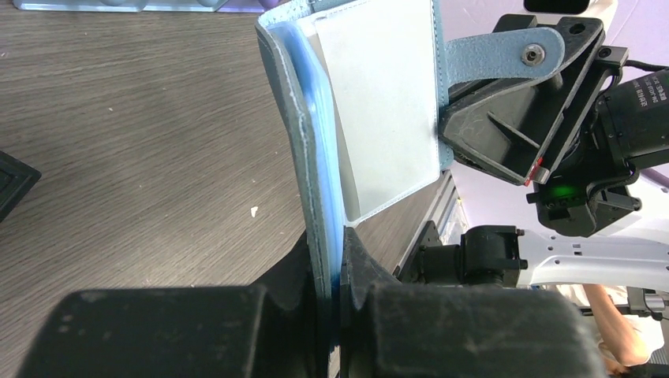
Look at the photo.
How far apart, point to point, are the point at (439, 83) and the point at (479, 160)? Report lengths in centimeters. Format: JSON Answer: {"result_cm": 5.1}
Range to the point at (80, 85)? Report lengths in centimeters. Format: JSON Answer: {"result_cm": 20.8}
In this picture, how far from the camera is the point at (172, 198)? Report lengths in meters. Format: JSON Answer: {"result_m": 0.242}
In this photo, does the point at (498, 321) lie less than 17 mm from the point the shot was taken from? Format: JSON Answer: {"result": false}
